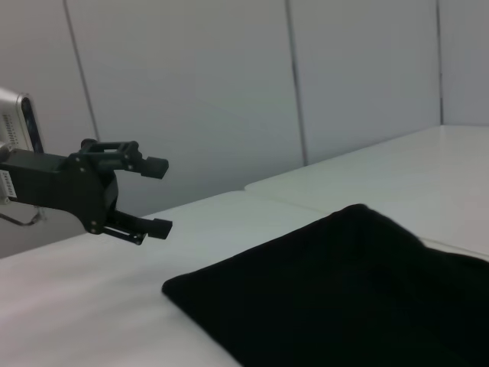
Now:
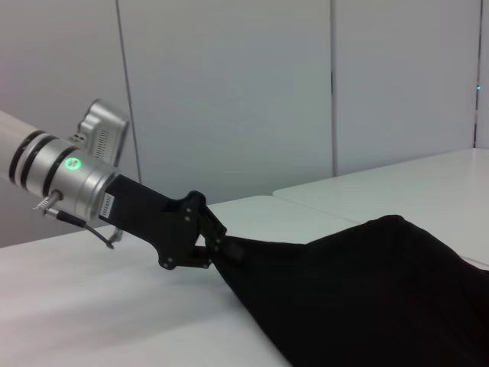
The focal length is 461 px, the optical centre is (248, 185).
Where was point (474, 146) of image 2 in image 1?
[442, 122]
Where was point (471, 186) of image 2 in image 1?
[437, 165]
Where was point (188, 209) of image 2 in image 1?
moved
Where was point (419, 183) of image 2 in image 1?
[387, 166]
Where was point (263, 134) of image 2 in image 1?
[230, 130]
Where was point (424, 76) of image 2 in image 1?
[386, 57]
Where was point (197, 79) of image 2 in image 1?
[157, 79]
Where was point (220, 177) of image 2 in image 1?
[190, 176]
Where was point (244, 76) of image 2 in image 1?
[204, 72]
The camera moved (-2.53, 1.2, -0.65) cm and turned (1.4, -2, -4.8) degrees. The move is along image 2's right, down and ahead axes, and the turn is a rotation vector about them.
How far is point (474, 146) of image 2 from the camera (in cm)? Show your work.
Same point in image 1: (442, 122)
Lens distortion: small
With the camera's turn undone = (442, 122) rotated by (-1.4, 2, 4.8) degrees = (465, 150)
Disparity in x = 465 - 474 = -9 px, too small to triangulate
Depth by eye ≈ 113.0 cm
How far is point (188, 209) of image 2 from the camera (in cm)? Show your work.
Same point in image 1: it moved, so can't triangulate
Depth by eye ≈ 43.5 cm
